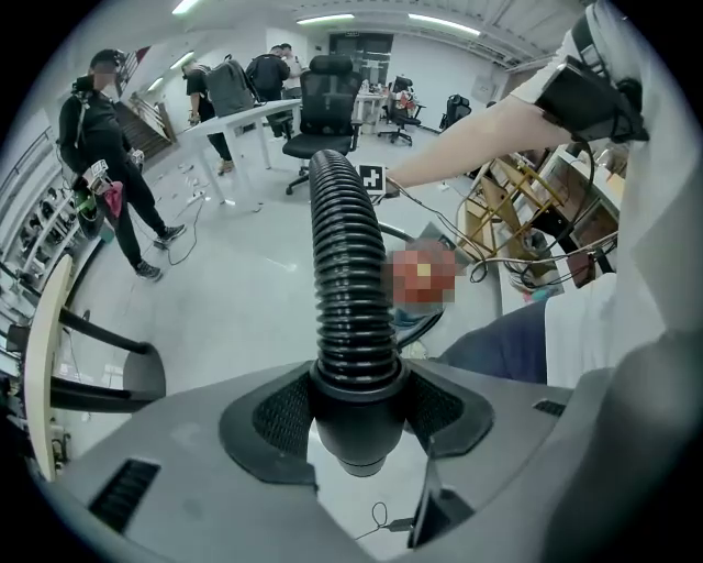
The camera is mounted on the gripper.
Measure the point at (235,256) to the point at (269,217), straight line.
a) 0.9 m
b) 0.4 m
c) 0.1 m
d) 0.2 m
b
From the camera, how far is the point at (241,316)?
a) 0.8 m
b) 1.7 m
a
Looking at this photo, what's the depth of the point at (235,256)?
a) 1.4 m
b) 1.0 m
b
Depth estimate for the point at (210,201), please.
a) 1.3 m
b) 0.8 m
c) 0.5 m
a
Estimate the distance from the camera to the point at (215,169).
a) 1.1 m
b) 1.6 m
b
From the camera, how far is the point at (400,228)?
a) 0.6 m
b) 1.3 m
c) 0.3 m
b
